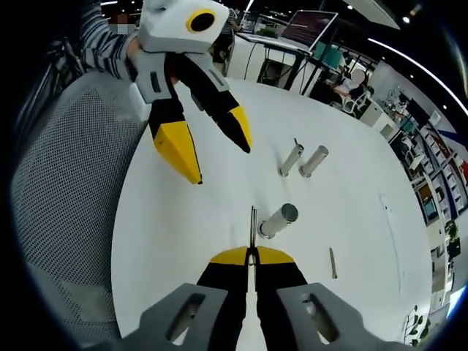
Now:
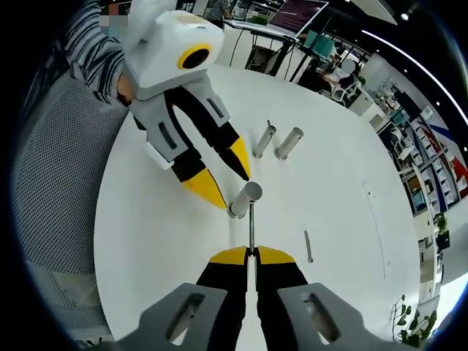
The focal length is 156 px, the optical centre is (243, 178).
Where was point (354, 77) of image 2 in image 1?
[363, 88]
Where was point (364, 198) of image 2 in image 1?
[381, 212]
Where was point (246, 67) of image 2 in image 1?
[258, 80]
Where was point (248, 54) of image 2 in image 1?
[259, 67]
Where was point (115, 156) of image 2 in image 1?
[134, 170]
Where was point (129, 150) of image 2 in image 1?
[149, 164]
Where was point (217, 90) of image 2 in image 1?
hidden
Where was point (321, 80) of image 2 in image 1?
[332, 92]
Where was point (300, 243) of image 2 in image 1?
[324, 261]
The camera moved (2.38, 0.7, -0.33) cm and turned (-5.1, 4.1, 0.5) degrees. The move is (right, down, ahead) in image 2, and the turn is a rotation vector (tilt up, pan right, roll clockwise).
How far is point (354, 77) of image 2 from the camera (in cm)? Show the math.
In image 1: (363, 88)
Lens distortion: too large to triangulate
Estimated depth ≈ 157.9 cm
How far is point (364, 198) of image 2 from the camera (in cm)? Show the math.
In image 1: (381, 212)
Lens distortion: too large to triangulate
Estimated depth ≈ 31.2 cm
